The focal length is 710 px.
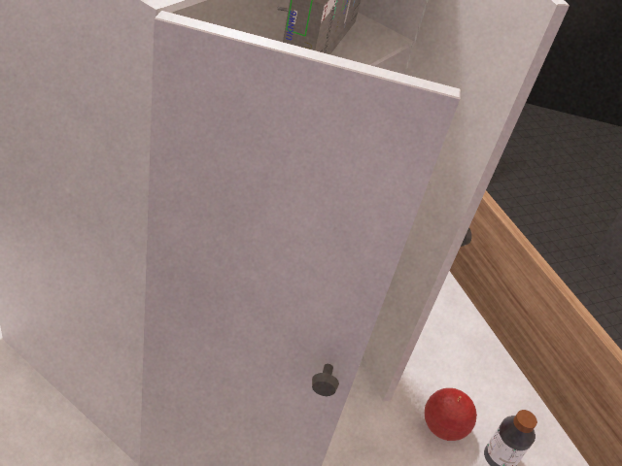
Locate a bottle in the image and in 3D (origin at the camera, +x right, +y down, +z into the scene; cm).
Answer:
[511, 440], at (28.6, 29.6, 100.8)

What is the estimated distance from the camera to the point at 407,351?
1023mm

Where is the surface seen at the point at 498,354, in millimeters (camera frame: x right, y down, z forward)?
(324, 211, 1224)

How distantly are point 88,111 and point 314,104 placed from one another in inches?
8.92

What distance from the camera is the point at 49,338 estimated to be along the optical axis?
0.948 meters

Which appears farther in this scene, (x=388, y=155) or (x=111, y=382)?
(x=111, y=382)

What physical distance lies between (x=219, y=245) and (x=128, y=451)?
18.11 inches

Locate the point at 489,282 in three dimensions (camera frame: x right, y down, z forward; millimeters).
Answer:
(337, 93, 1337)

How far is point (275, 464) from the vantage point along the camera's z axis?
2.845 ft

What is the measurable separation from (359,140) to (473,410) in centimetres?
64.5

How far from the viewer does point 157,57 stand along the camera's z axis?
20.72 inches

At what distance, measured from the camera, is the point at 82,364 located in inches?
36.16

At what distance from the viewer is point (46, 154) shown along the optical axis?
71.7 centimetres

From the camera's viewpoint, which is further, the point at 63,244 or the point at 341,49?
the point at 341,49

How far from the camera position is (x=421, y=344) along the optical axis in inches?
47.64

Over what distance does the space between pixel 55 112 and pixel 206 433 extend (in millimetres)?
417

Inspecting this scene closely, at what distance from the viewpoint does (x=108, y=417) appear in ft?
3.113
